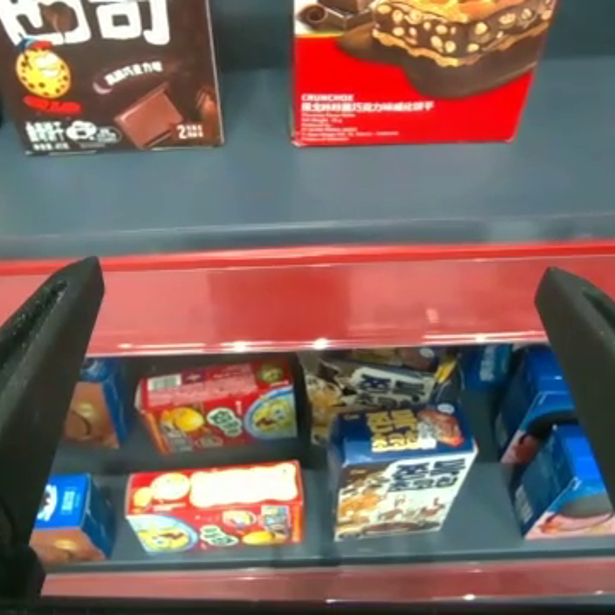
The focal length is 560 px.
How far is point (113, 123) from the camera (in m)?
0.251
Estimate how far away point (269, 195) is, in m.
0.239
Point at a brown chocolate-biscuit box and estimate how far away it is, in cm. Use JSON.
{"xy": [101, 62], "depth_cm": 23.0}
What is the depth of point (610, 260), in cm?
21.8
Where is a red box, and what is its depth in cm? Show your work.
Location: (414, 67)
Opposite edges: (294, 73), (532, 73)
Size in the image = 532 - 294 = 238 px
Actual size: about 9.8 cm
Distance from the camera = focal length * actual size / size in the image = 560 * 9.8 / 238 = 23.1 cm
